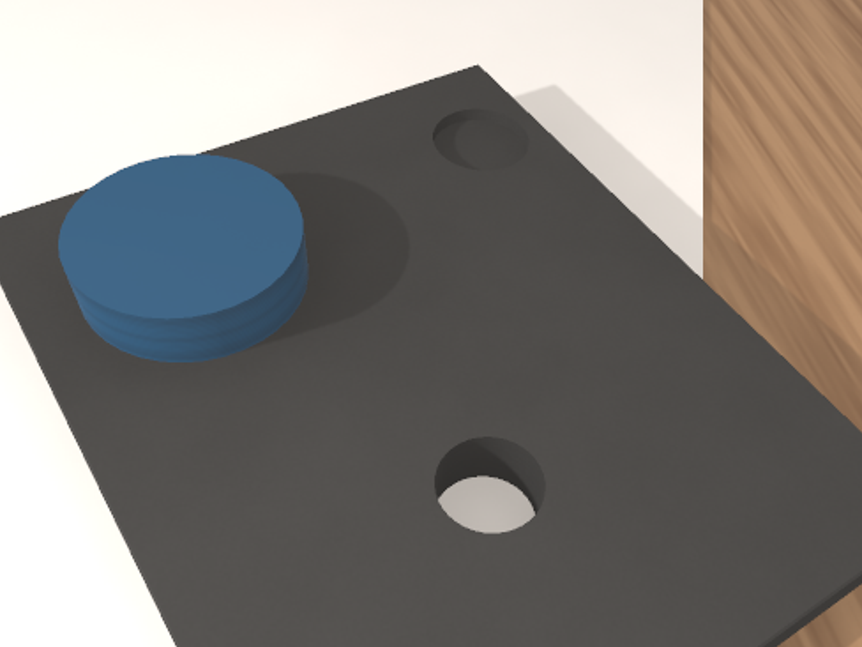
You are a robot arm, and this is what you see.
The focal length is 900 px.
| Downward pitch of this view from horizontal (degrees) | 49° |
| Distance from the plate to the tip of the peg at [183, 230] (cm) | 1.3 cm |
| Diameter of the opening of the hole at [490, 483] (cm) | 2.1 cm |
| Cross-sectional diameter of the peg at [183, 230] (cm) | 4.7 cm |
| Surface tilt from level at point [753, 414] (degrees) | 0° |
